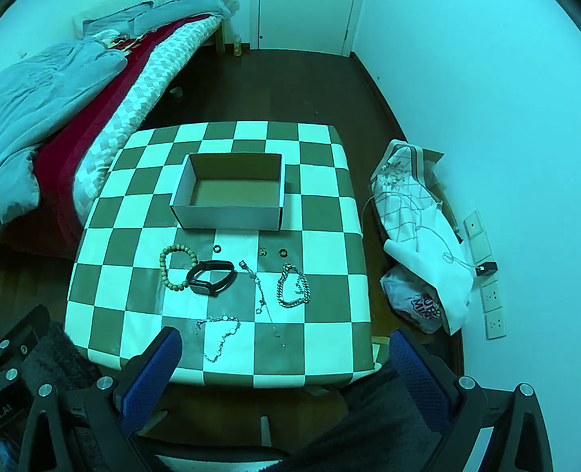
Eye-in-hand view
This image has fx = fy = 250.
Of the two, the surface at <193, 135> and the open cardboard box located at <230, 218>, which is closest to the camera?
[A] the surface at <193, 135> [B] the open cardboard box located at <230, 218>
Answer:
B
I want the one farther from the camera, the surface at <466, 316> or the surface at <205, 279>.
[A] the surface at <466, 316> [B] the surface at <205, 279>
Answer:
A
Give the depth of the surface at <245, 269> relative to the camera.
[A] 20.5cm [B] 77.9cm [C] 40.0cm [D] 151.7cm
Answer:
C
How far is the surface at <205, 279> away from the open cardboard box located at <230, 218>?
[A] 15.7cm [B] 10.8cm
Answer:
B
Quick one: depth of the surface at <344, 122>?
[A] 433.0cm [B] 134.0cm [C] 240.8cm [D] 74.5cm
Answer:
B
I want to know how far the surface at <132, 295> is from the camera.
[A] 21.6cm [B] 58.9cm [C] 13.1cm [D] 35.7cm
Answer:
D
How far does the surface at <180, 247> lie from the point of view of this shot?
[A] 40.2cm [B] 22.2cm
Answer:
A
